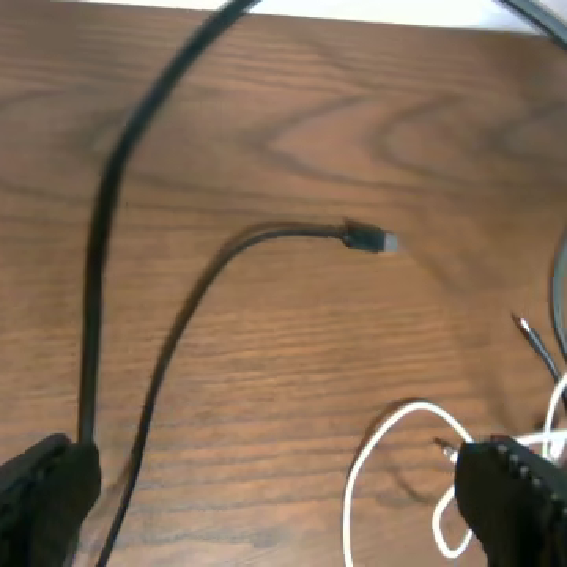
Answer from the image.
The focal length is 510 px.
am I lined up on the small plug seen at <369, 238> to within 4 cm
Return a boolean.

False

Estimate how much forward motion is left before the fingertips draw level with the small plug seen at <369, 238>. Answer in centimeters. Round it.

26

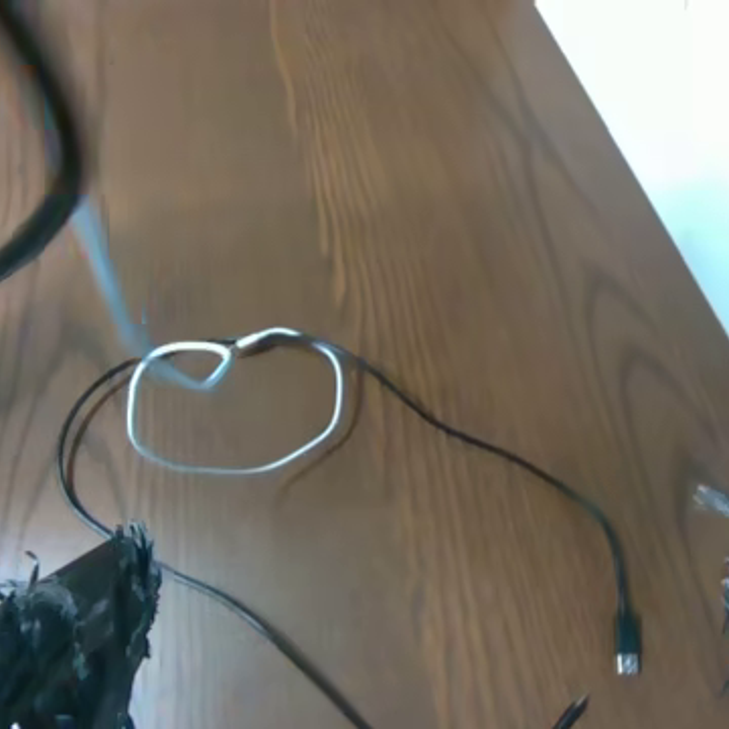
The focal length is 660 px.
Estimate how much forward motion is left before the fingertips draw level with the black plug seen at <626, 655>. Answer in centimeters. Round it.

26

